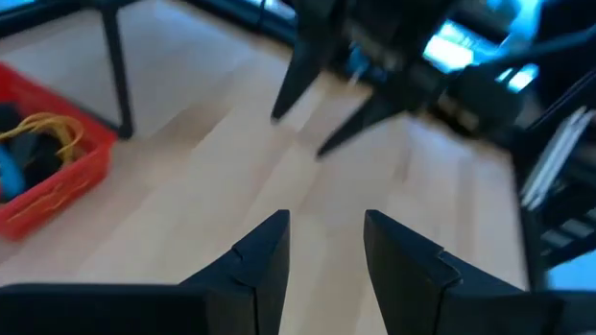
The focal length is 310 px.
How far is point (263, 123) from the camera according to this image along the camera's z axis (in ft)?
1.371

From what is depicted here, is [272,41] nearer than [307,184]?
No

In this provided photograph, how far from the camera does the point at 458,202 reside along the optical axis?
1.390ft

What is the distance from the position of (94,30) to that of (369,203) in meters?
0.458

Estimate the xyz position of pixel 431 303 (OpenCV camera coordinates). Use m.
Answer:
(0.027, 0.028, 0.063)

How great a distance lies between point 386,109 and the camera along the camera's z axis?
196 millimetres

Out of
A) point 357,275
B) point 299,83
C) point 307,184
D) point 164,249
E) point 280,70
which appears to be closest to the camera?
point 299,83

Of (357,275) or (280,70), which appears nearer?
(357,275)

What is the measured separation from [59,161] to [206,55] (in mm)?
277

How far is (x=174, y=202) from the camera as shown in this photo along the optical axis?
312 mm

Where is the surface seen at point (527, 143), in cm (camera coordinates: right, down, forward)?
(38.0, -4.0, 51.0)

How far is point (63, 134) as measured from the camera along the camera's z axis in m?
0.278

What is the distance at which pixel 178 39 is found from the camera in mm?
487

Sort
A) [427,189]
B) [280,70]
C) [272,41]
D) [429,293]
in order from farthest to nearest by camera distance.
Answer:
[272,41]
[280,70]
[427,189]
[429,293]

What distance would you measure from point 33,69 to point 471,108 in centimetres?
46.9

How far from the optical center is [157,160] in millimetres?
337

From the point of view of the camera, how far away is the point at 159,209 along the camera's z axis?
0.302 m

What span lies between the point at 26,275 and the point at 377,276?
0.283 m

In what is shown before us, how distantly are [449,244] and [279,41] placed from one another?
42.7 centimetres

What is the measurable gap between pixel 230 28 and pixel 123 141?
1.018 ft

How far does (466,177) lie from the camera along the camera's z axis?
46.3cm

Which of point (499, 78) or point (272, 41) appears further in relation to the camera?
point (272, 41)

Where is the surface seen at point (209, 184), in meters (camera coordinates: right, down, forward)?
(-0.095, 0.019, 0.335)
